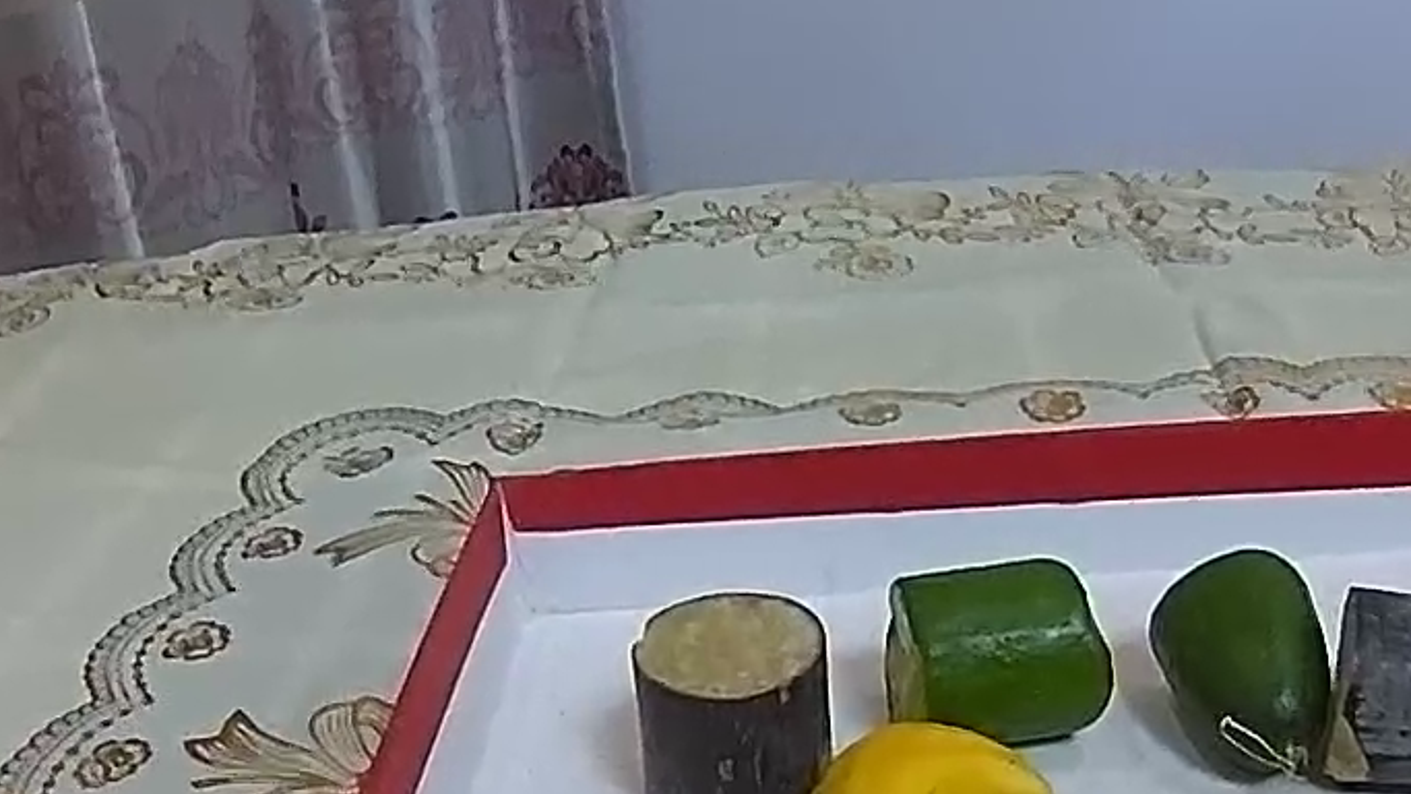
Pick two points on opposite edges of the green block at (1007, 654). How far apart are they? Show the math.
Real size ≈ 4.1 cm
Edges: (887, 671), (1104, 642)
Size in pixels = sqrt((1104 - 887)^2 + (671 - 642)^2) = 219 px
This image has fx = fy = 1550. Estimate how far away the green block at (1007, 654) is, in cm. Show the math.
Distance from the camera = focal length * real size / size in pixels = 1550 * 4.1 / 219 = 29.0 cm
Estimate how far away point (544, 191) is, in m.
1.446
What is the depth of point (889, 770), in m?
0.247
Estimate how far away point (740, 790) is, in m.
0.270
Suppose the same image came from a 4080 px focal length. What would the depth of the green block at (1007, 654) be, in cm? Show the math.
Distance from the camera = focal length * real size / size in pixels = 4080 * 4.1 / 219 = 76.4 cm
